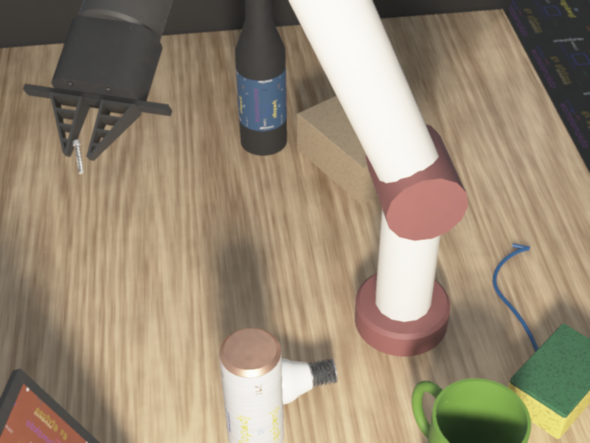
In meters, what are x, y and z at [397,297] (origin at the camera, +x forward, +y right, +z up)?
(0.944, 0.101, -0.075)

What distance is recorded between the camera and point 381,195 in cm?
85.2

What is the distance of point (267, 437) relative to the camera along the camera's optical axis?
2.847ft

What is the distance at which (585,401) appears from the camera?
0.913m

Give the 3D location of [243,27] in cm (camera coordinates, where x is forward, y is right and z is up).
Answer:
(110.8, -5.9, 22.3)

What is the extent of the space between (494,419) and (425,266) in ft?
0.515

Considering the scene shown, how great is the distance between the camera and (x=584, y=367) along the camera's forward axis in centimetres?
91.6

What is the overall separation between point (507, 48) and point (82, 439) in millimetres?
873

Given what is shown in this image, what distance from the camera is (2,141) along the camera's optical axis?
1233 millimetres

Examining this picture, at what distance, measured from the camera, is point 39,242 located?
1101 millimetres

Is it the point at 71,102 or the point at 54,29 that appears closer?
the point at 71,102

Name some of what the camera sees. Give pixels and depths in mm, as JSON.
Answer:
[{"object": "mug", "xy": [472, 413], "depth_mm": 854}]

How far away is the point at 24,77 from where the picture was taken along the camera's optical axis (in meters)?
1.333

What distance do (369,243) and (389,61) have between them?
1.225ft

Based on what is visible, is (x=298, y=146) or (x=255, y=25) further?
(x=298, y=146)

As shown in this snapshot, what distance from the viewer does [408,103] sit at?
78.7 cm

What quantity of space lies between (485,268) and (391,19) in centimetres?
51.3

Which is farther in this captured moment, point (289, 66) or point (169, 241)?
point (289, 66)
